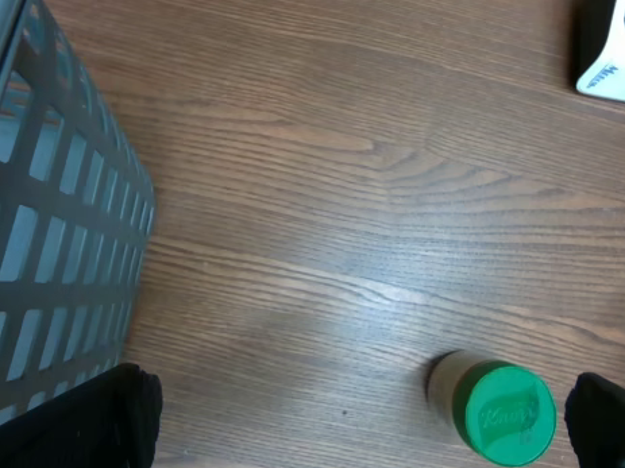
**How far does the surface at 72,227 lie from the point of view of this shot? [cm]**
Looks like 19.7 centimeters.

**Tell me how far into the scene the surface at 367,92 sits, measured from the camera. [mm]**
Maybe 397 millimeters.

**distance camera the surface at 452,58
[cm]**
It's about 40.5 centimeters away.

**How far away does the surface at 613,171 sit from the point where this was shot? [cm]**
39.5 centimeters, roughly.

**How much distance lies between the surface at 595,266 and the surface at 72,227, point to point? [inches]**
I get 16.1 inches.

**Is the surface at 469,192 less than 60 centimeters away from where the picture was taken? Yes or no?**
yes

